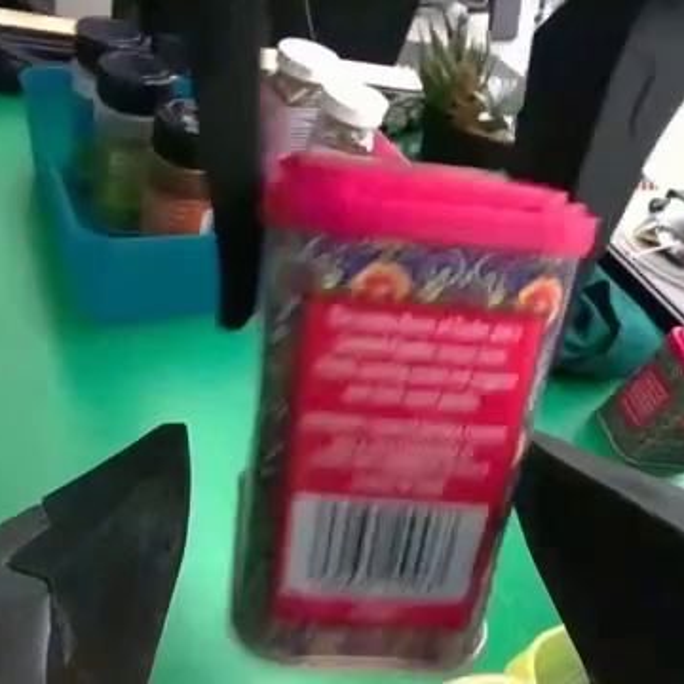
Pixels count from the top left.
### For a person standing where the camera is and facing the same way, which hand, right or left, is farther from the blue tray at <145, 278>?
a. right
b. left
a

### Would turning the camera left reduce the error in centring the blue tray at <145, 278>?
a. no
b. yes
b

